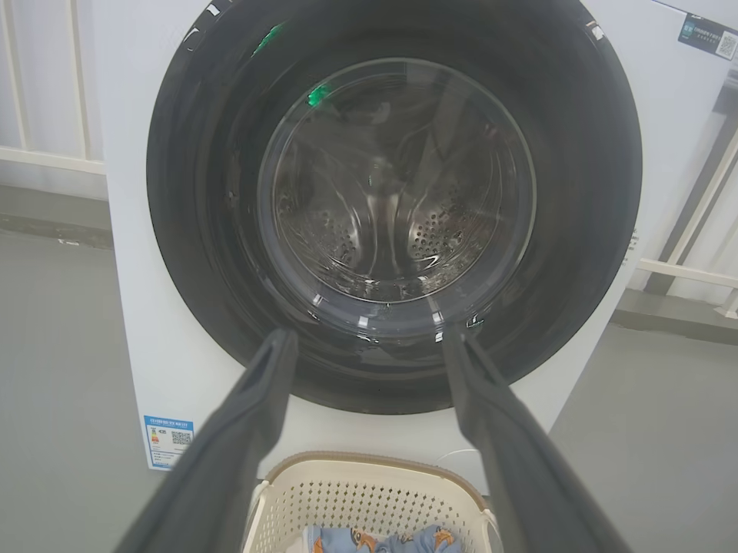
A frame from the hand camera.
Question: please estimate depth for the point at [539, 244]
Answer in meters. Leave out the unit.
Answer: 0.388

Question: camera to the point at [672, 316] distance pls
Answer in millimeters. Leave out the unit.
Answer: 1188

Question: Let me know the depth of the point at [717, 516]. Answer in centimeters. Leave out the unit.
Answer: 64.0

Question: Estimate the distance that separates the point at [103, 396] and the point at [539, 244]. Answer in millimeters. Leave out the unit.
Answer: 744

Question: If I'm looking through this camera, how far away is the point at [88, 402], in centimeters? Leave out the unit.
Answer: 65.7

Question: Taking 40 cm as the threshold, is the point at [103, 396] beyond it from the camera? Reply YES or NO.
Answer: YES.

